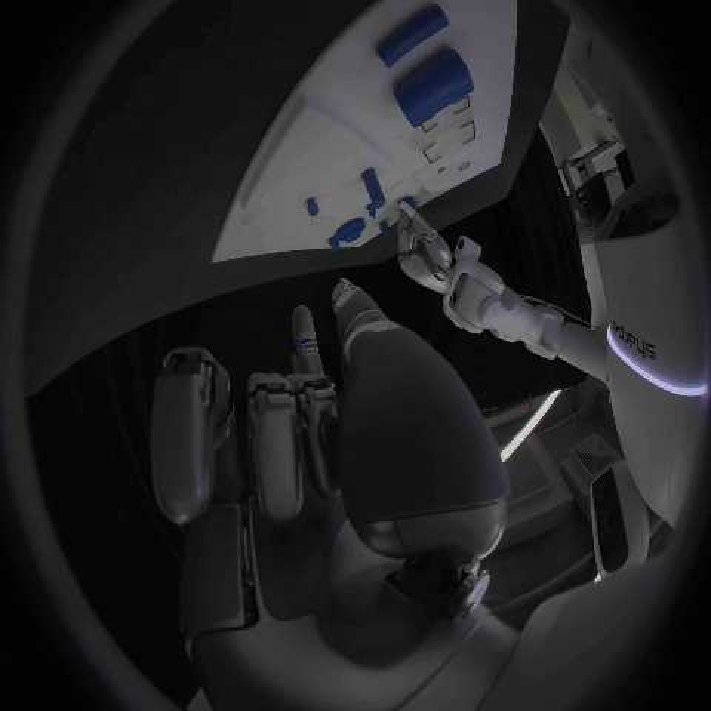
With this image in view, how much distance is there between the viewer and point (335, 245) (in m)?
0.386

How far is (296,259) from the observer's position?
41.5cm

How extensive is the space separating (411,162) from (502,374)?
1.278m

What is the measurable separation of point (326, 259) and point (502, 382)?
4.145 ft

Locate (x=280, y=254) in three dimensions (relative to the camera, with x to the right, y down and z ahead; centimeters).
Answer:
(-13.6, -15.4, 35.0)

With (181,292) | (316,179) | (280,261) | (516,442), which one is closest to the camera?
(316,179)

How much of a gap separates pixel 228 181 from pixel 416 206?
14.77 inches

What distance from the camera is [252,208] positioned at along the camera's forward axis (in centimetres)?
16.9

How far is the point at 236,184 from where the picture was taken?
152 millimetres

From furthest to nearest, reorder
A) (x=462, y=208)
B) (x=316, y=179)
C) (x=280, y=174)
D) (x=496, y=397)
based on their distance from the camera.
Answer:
(x=496, y=397) → (x=462, y=208) → (x=316, y=179) → (x=280, y=174)

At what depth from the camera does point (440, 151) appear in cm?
18.3

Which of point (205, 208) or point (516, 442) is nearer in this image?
point (205, 208)

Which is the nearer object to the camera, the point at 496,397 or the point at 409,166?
the point at 409,166

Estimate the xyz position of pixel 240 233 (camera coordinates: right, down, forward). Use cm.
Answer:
(-14.4, -12.6, 21.8)

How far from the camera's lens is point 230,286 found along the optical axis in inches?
13.84

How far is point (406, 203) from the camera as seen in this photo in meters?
0.316

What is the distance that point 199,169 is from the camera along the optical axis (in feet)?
0.363

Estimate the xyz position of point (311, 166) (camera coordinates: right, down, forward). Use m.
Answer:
(-0.038, -0.145, 0.157)

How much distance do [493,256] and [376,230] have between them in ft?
3.377

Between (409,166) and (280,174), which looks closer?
(280,174)

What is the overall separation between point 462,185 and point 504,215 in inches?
38.75

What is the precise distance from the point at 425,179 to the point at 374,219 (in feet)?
0.445

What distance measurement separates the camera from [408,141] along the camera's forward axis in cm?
18.0
